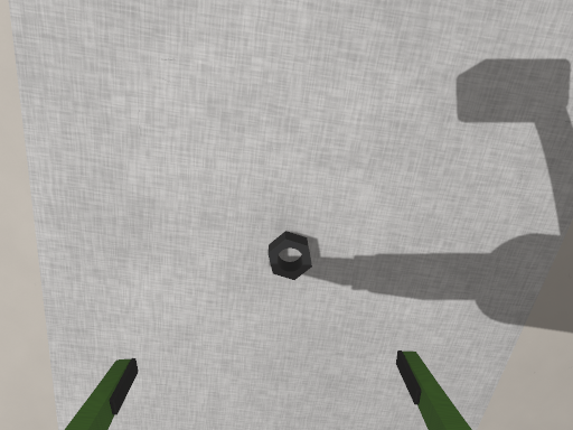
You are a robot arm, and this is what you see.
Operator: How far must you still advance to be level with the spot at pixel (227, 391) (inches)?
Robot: 4.0 in
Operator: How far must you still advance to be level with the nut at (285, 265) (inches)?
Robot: 3.6 in
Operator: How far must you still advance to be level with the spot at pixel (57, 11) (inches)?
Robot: 4.1 in
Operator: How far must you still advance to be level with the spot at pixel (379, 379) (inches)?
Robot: 3.8 in
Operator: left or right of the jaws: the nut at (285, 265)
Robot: right
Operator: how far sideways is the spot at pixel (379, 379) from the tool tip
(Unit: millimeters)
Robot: right: 83 mm
